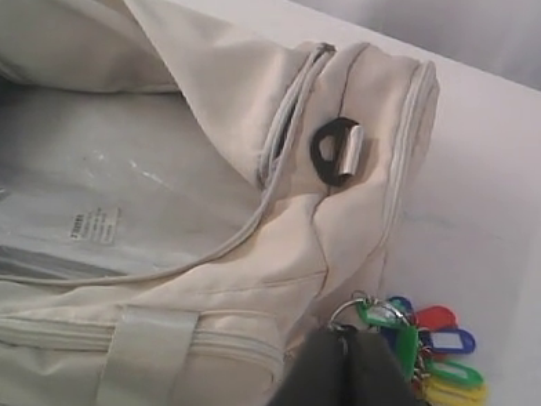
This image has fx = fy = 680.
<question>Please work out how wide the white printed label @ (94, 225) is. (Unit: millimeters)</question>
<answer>about 30 millimeters</answer>
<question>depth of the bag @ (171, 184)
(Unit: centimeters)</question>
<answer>about 52.1 centimeters</answer>
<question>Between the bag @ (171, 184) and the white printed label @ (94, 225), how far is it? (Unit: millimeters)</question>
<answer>about 68 millimeters</answer>
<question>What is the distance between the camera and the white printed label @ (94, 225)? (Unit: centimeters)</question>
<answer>about 47.6 centimeters</answer>
